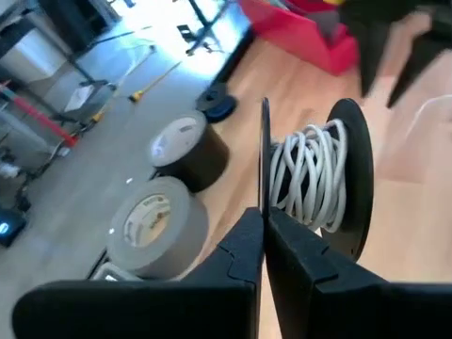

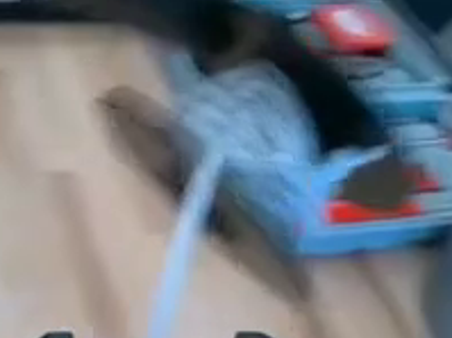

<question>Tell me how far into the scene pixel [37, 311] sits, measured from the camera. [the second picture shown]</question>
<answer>0.357 m</answer>
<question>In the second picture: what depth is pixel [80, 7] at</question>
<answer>0.187 m</answer>
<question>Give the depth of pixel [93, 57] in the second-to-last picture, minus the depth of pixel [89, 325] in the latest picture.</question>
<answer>3.788 m</answer>
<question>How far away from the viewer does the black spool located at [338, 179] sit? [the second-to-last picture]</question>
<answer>0.125 m</answer>
